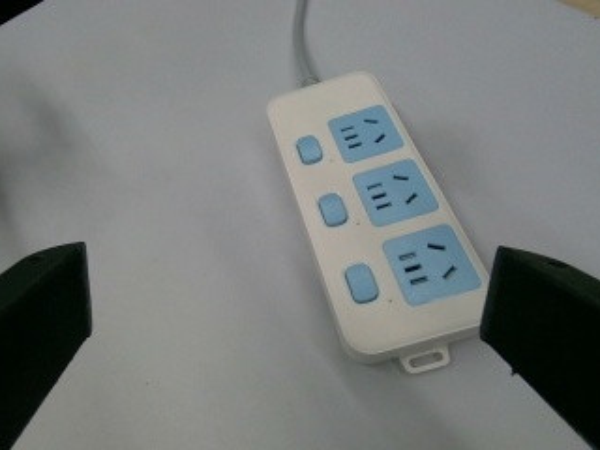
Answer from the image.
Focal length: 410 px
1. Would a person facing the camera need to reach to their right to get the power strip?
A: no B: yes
A
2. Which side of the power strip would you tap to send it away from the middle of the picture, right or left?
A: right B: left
B
